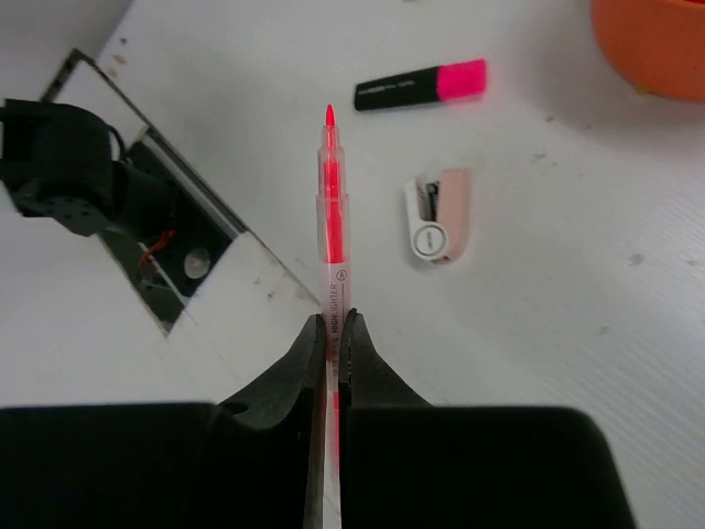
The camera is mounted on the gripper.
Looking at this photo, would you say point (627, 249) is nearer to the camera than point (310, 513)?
no
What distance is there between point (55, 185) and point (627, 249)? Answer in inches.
15.2 inches
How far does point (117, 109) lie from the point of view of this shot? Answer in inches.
20.2 inches
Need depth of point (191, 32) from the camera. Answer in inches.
19.1 inches
